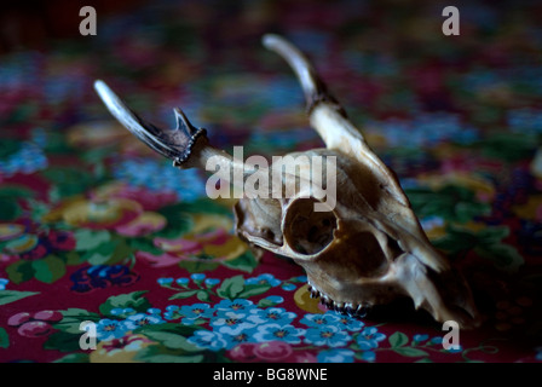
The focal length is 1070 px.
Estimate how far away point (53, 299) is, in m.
0.548
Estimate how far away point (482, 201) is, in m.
0.652
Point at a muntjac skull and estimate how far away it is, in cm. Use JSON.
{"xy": [342, 224], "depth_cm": 48.8}
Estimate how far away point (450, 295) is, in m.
0.471
